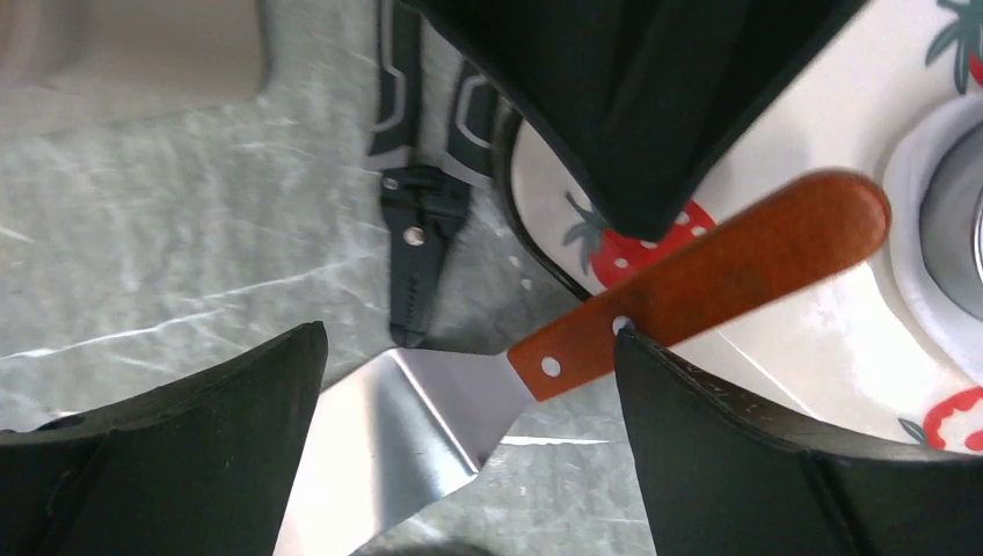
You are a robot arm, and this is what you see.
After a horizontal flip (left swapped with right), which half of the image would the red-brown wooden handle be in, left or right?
left
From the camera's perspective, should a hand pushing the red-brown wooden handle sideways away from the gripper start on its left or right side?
left
